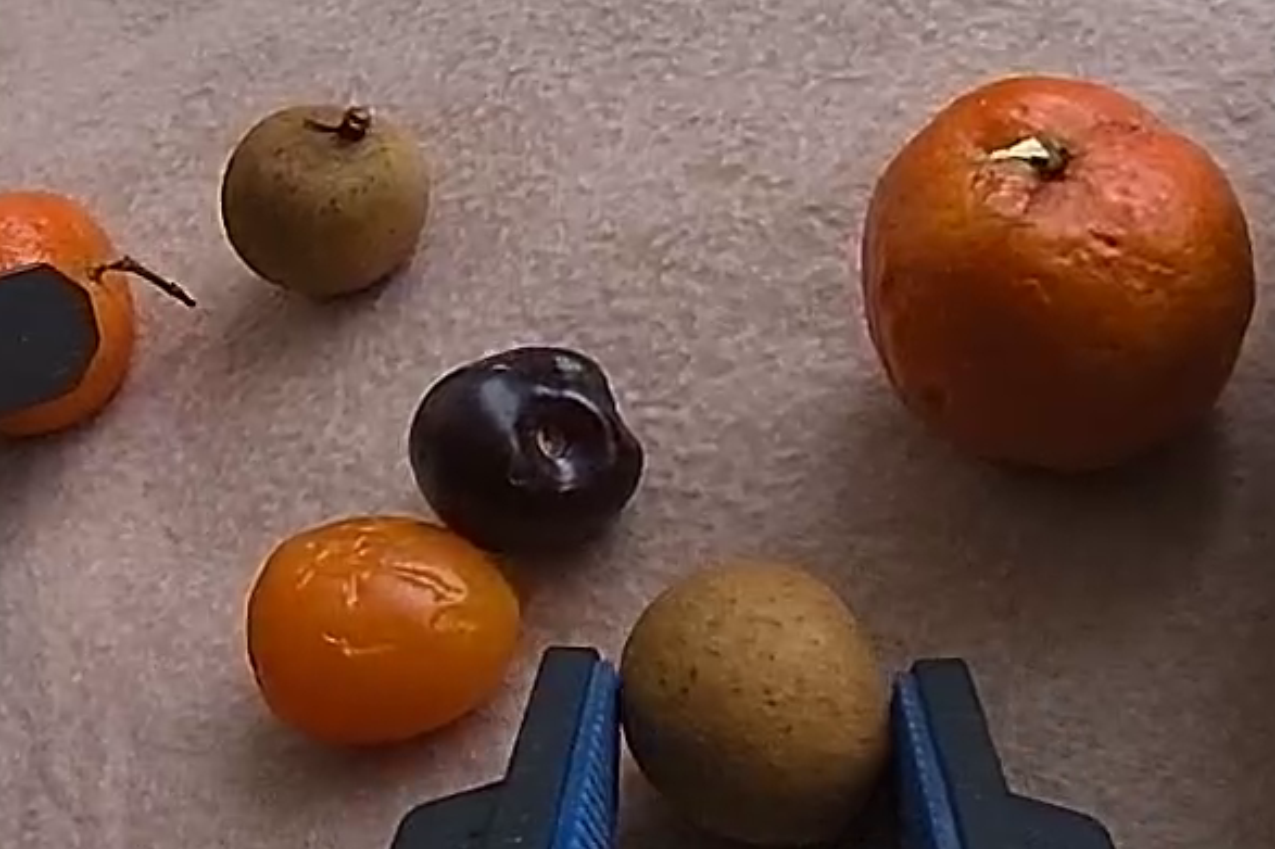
To push the orange @ (1058, 285) toward the dark plum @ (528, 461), which side of the orange @ (1058, 285) does my hand go on, left or right, from the camera's view?
1) right 2) left
1) right
After applying np.flipud to the image, which would appear lower, the dark plum or the orange @ (1058, 285)?
1) the orange 2) the dark plum
1) the orange
Seen from the camera, does reaching the orange @ (1058, 285) from its left put the hand between the dark plum and the orange @ (1058, 285)?
1) no 2) yes
2) yes
